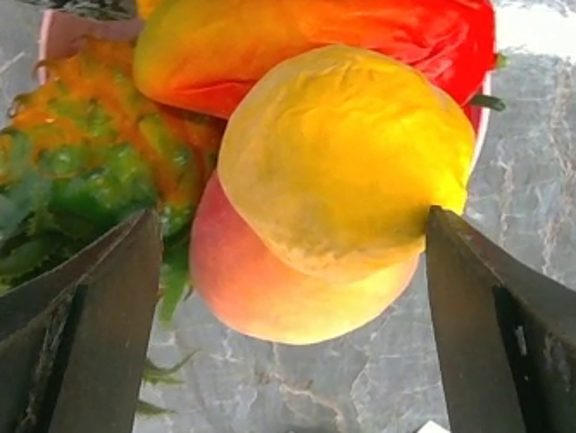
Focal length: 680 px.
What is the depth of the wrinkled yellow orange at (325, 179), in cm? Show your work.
Actual size ≈ 5.3 cm
Endpoints: (263, 239), (427, 82)
Size in pixels = √((427 − 263)² + (239 − 82)²) = 227 px
Depth = focal length × actual size ÷ size in pixels = 680 × 5.3 ÷ 227 = 15.9 cm
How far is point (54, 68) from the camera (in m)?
0.267
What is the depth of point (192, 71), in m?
0.203
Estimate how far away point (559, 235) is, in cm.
34.8
